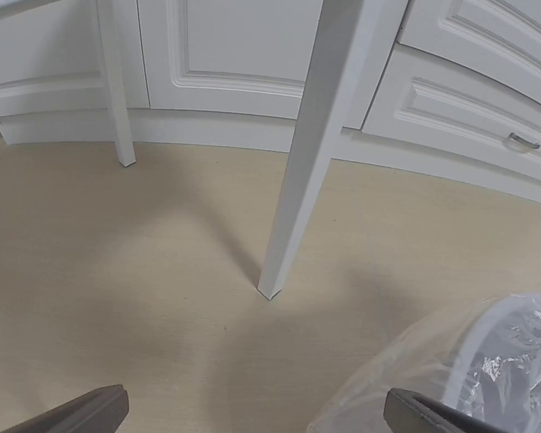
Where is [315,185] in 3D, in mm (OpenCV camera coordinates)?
(37, -26, 232)

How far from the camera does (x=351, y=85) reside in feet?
0.563

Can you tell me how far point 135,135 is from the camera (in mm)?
548

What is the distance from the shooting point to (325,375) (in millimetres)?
320

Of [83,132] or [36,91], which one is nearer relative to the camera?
[36,91]

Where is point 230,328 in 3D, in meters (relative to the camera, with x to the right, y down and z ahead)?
(-0.051, 0.142, 0.343)

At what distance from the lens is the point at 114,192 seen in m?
0.465

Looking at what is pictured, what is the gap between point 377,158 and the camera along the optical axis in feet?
2.005

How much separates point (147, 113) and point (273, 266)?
39.8 centimetres

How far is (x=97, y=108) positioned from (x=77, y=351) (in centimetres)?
44.4

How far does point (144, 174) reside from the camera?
503 mm

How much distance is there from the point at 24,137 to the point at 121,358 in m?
0.568

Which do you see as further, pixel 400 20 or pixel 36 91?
pixel 36 91

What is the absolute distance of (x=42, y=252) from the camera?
36.6 cm

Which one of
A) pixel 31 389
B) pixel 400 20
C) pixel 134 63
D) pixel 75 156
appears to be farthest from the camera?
pixel 75 156

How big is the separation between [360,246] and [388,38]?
1.127ft

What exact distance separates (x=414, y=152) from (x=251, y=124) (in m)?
0.353

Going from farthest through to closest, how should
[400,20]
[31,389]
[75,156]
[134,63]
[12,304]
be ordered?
[75,156], [134,63], [400,20], [12,304], [31,389]

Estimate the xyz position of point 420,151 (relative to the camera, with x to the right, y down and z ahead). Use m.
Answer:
(0.329, -0.148, 0.590)

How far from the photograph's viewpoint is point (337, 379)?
318 mm

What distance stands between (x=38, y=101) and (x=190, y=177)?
0.354 m

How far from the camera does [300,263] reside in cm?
42.6

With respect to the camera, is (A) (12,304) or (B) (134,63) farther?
(B) (134,63)
